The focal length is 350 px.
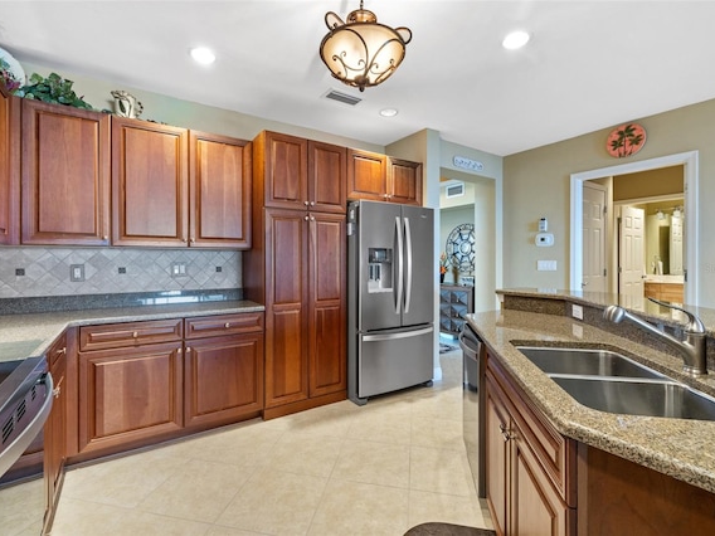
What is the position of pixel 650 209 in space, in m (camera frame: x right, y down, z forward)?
(5.22, -1.05, 6.36)

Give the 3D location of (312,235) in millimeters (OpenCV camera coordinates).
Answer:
(-390, -276, 2969)

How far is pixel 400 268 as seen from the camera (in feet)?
10.6

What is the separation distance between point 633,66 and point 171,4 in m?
3.11

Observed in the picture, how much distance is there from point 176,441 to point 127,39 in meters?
2.70

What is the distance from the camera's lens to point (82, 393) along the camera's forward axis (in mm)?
2041

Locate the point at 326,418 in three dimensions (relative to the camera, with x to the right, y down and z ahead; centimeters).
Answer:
(-26, 123, 281)

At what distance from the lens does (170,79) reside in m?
2.62

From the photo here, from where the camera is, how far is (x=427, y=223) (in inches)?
135

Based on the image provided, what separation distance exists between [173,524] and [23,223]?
1.98 m

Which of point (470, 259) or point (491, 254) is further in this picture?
point (470, 259)

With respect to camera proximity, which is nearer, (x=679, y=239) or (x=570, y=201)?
(x=570, y=201)

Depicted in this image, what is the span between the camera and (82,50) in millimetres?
2239

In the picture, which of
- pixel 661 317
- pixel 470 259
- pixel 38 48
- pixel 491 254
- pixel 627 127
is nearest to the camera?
pixel 661 317

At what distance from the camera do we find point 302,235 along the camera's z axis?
292cm

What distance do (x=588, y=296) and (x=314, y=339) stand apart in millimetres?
2034

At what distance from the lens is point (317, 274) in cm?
300

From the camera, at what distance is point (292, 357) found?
2885 millimetres

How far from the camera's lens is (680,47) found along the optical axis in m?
2.36

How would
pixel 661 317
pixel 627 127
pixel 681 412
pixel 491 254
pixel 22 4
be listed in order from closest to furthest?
pixel 681 412 < pixel 661 317 < pixel 22 4 < pixel 627 127 < pixel 491 254

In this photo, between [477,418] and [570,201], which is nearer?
[477,418]

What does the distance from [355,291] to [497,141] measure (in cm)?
261

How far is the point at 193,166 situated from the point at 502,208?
3840mm
